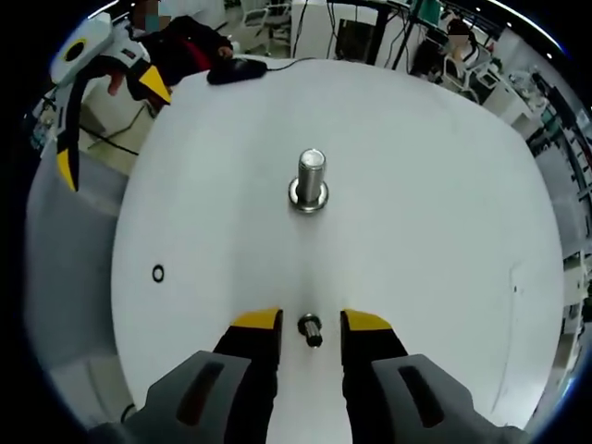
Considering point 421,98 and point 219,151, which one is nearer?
point 219,151

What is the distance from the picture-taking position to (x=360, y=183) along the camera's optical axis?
0.646ft

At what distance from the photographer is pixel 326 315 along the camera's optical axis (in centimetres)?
15.5

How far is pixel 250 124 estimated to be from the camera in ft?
0.722

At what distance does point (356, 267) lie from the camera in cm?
17.0

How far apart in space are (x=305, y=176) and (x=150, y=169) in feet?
0.728

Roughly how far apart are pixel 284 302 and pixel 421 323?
0.452 feet

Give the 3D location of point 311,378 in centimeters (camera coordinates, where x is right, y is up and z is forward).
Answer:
(0.7, -13.5, 13.6)

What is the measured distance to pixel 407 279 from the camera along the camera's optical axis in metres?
0.166

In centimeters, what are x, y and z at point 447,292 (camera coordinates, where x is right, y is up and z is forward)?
(15.6, -7.2, 16.2)

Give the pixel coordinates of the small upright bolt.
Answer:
(309,328)

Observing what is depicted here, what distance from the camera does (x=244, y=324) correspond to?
84mm

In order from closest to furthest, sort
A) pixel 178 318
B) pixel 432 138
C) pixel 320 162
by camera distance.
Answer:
pixel 320 162
pixel 178 318
pixel 432 138

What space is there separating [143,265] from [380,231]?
25.4 cm

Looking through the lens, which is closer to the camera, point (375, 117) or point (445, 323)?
point (445, 323)

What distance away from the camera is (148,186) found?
190 mm

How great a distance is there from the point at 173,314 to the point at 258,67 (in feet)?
1.228

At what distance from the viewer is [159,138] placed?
21.7 cm
